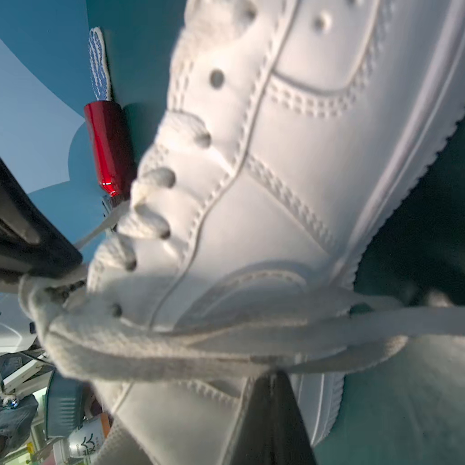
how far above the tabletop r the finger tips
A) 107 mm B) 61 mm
B
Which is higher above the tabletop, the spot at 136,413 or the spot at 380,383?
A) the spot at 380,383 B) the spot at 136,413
B
